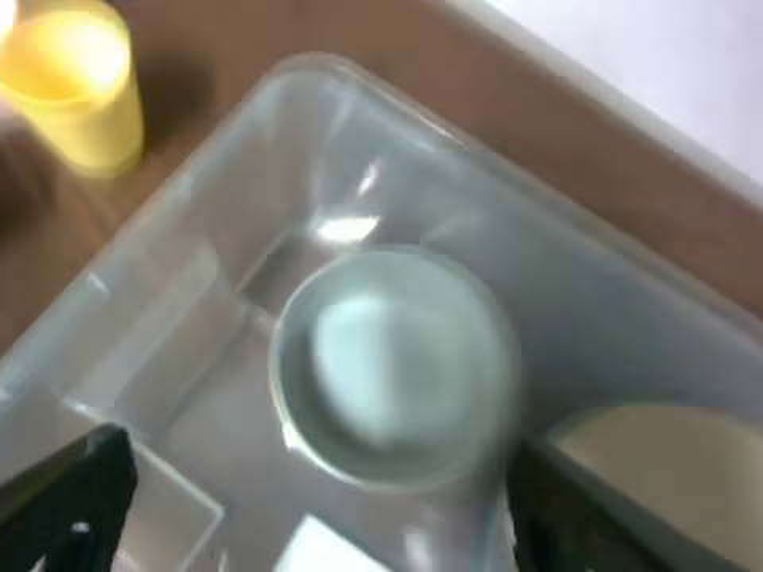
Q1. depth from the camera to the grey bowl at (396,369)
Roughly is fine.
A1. Estimated at 31 cm.

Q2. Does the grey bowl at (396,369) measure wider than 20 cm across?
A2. No

